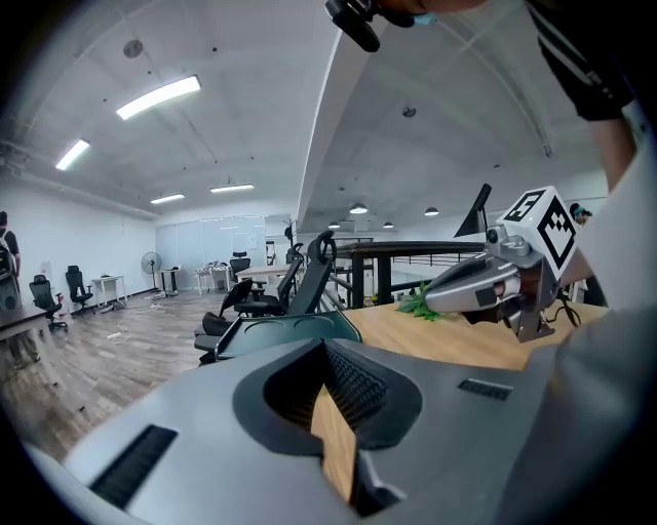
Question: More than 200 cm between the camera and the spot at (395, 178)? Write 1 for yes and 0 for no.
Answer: 1

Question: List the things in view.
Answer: Grippers, marker cube, wooden table, green tray, green plant, office chairs, desks, standing fan, ceiling lights, people.

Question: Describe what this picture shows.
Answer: A fisheye view past a grey gripper shows a wooden table with a green plant, a green tray and another gripper bearing a black-and-white marker cube, in a large white room with office chairs and desks.

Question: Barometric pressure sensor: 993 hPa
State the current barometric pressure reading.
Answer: The barometric pressure sensor reads 993 hPa.

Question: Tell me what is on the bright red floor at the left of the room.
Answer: The floor is greyish-brown wood, not red.

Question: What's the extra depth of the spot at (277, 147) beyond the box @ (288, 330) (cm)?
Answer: 307

